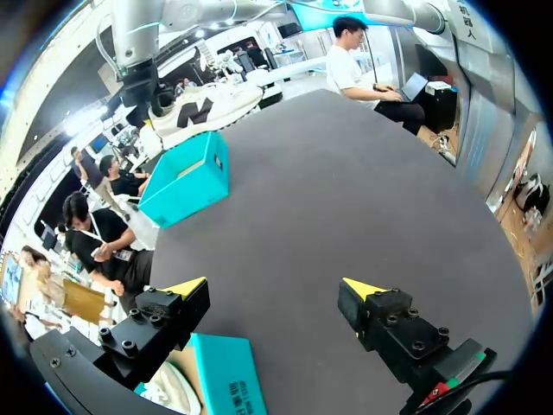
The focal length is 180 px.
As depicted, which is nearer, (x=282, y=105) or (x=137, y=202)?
(x=282, y=105)

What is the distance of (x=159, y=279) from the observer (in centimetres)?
45.0

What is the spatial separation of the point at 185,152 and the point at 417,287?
3.132ft

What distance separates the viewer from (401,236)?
0.969 ft

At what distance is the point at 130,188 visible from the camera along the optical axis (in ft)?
5.031

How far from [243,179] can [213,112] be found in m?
0.267

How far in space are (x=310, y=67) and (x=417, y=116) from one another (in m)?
1.439

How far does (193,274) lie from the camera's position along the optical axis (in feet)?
1.379

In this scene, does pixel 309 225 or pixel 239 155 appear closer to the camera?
pixel 309 225

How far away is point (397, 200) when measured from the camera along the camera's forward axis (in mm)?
343

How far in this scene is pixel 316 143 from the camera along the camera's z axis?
56.7 cm

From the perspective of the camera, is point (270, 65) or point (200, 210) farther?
point (270, 65)

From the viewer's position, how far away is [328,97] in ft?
2.624

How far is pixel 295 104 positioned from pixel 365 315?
1018 mm

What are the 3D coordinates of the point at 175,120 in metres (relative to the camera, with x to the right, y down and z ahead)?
(-0.229, -0.211, 0.341)

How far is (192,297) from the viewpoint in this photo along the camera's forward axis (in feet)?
0.284

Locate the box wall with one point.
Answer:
(226, 380)

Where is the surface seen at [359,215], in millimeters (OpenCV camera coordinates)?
(180, 8, 361)
